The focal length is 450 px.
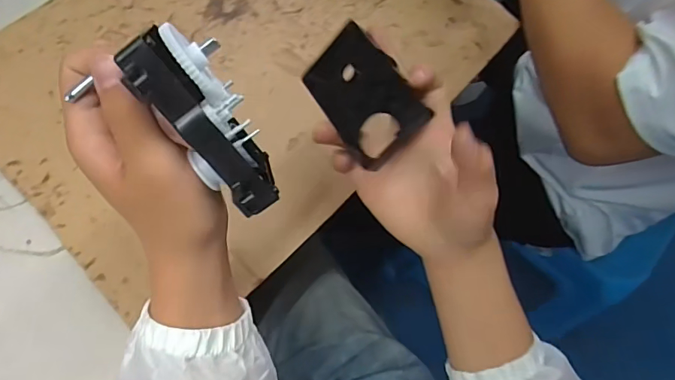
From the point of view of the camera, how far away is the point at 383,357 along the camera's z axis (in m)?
0.51

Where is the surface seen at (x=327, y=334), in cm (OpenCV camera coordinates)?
(-1.2, 16.0, 51.0)

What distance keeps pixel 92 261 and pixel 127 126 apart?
0.699 ft

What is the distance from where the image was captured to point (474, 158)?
0.27 m

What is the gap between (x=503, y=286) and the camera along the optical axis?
36.3 cm

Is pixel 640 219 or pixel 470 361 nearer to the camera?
pixel 470 361

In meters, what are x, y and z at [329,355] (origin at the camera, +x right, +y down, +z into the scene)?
(-0.009, 0.178, 0.496)

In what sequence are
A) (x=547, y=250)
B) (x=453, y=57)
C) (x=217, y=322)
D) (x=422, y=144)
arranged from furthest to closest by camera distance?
1. (x=547, y=250)
2. (x=453, y=57)
3. (x=422, y=144)
4. (x=217, y=322)

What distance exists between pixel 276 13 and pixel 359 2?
10.0 centimetres

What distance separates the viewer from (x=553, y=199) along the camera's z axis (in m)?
0.62

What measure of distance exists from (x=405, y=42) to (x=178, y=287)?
37.9 cm

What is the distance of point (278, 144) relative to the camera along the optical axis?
439 mm

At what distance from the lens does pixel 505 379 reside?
1.166ft

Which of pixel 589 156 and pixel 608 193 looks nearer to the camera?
pixel 589 156

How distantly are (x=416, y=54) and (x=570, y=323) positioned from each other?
0.60 m

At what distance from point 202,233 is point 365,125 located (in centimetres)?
15.2

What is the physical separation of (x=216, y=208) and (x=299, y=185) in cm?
18.8

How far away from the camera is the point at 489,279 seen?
35.2cm

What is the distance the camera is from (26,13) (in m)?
0.47

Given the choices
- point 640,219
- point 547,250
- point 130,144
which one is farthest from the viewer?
point 547,250

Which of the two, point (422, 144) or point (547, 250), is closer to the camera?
point (422, 144)

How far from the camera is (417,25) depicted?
0.53 meters

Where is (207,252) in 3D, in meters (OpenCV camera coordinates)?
(-0.072, 0.034, 0.249)
